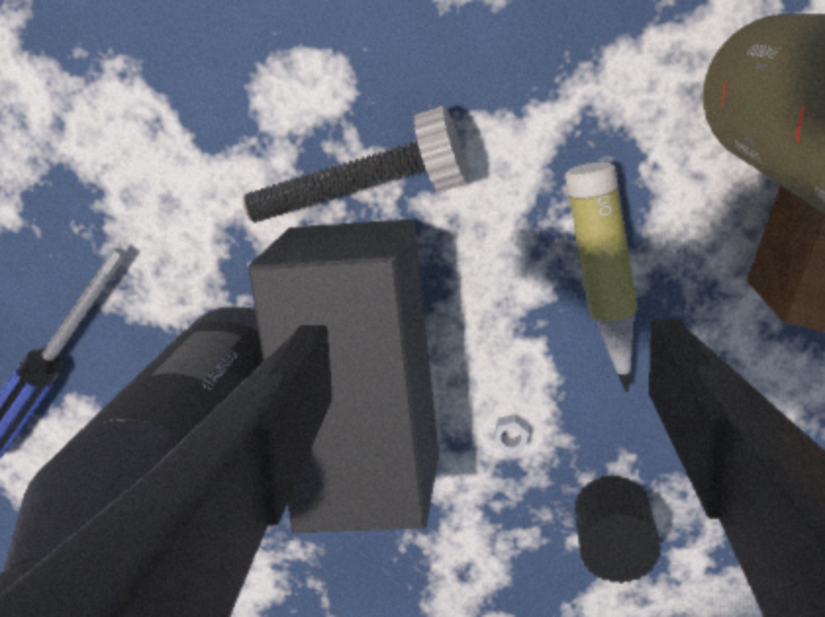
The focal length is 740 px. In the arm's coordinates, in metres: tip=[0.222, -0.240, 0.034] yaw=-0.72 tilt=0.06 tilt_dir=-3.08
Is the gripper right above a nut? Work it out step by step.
Nut: at (506, 441)
Spot straight below the gripper: (500, 208)
Gap right in the picture ≈ 0.000 m
Gap up in the picture ≈ -0.097 m
Picture right, in the arm's axes = (cos(yaw), sin(yaw)) = (cos(-0.72), sin(-0.72)) = (0.752, -0.659)
Picture up, in the arm's axes = (-sin(yaw), cos(yaw)) = (0.659, 0.752)
Move = gap right × picture right + gap up × picture up = 0.000 × (0.752, -0.659) + (-0.097) × (0.659, 0.752) = (-0.064, -0.073) m
Goal = tip + move = (0.222, -0.240) + (-0.064, -0.073) = (0.158, -0.313) m
Length of the move = √((-0.064)² + (-0.073)²) = 0.097 m
Lined up (within 0.02 m)? 0.097 ≥ 0.02, so no
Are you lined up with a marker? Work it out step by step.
Marker: at (604, 259)
Spot straight below the gripper: (500, 208)
Gap right in the picture ≈ 0.037 m
Gap up in the picture ≈ -0.014 m
Picture right, in the arm's axes = (cos(yaw), sin(yaw)) = (cos(-0.72), sin(-0.72)) = (0.752, -0.659)
Picture up, in the arm's axes = (-sin(yaw), cos(yaw)) = (0.659, 0.752)
Move = gap right × picture right + gap up × picture up = 0.037 × (0.752, -0.659) + (-0.014) × (0.659, 0.752) = (0.019, -0.035) m
Goal = tip + move = (0.222, -0.240) + (0.019, -0.035) = (0.241, -0.275) m
Length of the move = √(0.019² + (-0.035)²) = 0.040 m
Lined up (within 0.02 m)? 0.040 ≥ 0.02, so no
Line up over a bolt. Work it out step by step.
Bolt: at (371, 171)
Spot straight below the gripper: (500, 208)
Gap right in the picture ≈ -0.045 m
Gap up in the picture ≈ 0.019 m
Picture right, in the arm's axes = (cos(yaw), sin(yaw)) = (cos(-0.72), sin(-0.72)) = (0.752, -0.659)
Picture up, in the arm's axes = (-sin(yaw), cos(yaw)) = (0.659, 0.752)
Move = gap right × picture right + gap up × picture up = -0.045 × (0.752, -0.659) + 0.019 × (0.659, 0.752) = (-0.021, 0.044) m
Goal = tip + move = (0.222, -0.240) + (-0.021, 0.044) = (0.201, -0.196) m
Length of the move = √((-0.021)² + 0.044²) = 0.049 m
Lined up before moving (within 0.02 m)? 0.049 ≥ 0.02, so no
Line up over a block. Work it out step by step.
Block: at (371, 371)
Spot straight below the gripper: (500, 208)
Gap right in the picture ≈ -0.043 m
Gap up in the picture ≈ -0.043 m
Picture right, in the arm's axes = (cos(yaw), sin(yaw)) = (cos(-0.72), sin(-0.72)) = (0.752, -0.659)
Picture up, in the arm's axes = (-sin(yaw), cos(yaw)) = (0.659, 0.752)
Move = gap right × picture right + gap up × picture up = -0.043 × (0.752, -0.659) + (-0.043) × (0.659, 0.752) = (-0.061, -0.004) m
Goal = tip + move = (0.222, -0.240) + (-0.061, -0.004) = (0.161, -0.244) m
Length of the move = √((-0.061)² + (-0.004)²) = 0.061 m
Lined up before moving (within 0.02 m)? 0.061 ≥ 0.02, so no
